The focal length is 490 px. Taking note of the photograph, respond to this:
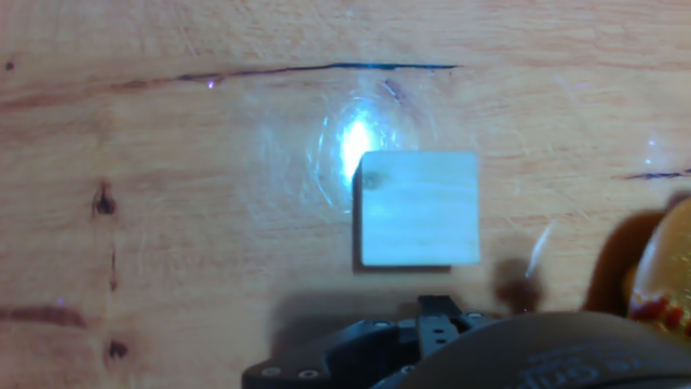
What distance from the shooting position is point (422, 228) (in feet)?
0.69

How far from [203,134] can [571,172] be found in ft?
0.64

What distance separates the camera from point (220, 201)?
0.25m

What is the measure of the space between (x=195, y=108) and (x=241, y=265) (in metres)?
0.09

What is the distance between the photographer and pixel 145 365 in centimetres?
24.7

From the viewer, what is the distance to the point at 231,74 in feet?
0.85

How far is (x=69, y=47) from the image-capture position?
256 mm

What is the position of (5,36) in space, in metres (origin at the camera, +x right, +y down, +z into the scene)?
(-0.182, -0.084, 0.255)

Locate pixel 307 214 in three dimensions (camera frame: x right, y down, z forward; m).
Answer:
(-0.024, 0.009, 0.255)

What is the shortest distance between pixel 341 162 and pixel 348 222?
0.03m

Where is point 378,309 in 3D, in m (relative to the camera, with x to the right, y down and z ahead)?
(0.013, 0.059, 0.253)

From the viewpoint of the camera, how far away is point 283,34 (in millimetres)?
260

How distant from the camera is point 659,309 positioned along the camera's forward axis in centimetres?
19.5

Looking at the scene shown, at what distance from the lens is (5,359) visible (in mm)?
245

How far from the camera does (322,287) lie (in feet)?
0.83

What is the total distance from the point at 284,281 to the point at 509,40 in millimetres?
175

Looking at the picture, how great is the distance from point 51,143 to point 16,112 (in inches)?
0.95

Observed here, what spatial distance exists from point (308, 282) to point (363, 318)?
1.33 inches
